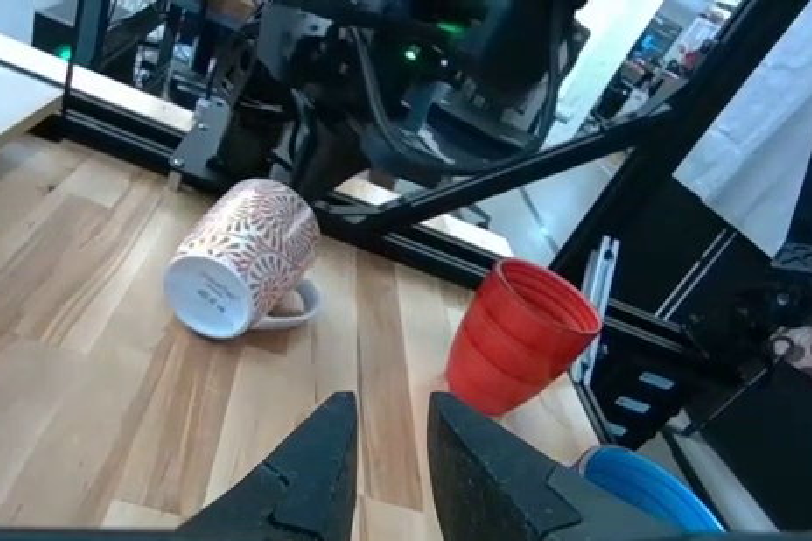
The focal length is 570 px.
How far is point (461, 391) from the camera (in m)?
0.448
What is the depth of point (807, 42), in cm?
213.8
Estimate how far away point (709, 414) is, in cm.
236.9
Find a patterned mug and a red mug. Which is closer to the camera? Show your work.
Patterned mug: at (244, 259), depth: about 34.6 cm
Red mug: at (531, 324), depth: about 38.9 cm
Compare the depths: 34.6 < 38.9
Closer: patterned mug
